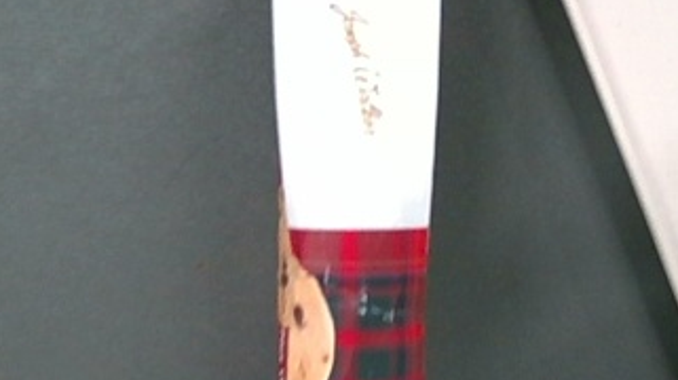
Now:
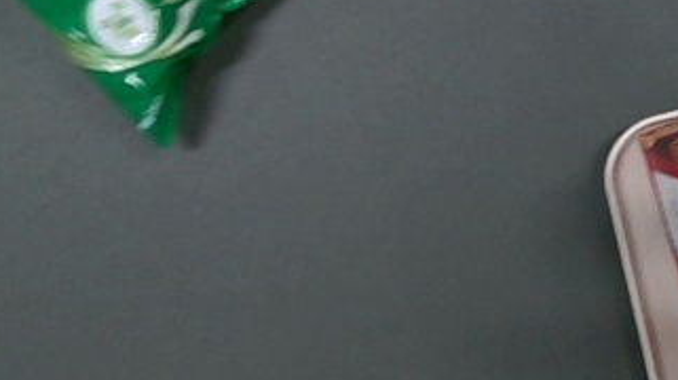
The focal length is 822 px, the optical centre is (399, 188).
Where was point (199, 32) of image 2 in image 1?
out of view
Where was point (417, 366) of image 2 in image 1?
[250, 225]
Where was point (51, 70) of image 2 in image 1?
out of view
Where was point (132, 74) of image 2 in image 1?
out of view
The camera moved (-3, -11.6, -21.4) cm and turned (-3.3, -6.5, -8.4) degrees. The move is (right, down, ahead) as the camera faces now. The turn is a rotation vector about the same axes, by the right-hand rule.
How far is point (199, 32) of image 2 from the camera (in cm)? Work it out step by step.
Match in image 1: out of view, so can't triangulate
Depth ≈ 45.8 cm
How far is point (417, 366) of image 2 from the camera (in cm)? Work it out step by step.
Match in image 1: (250, 225)
Lens distortion: small
Corrected for the turn = (250, 225) rotated by (3.3, 6.5, 8.4) degrees = (344, 162)
Parallax in y = 162 - 366 = -204 px
Pixels from centre = 162 - 188 = -26 px
Depth = (focal length × move down - pixels from centre × move ahead) / parallax = (822 × (-11.6) - (-26) × (-21.4)) / (-204) = (-9535.2 - 556.4) / (-204) = -10091.6 / (-204) = 49.5 cm
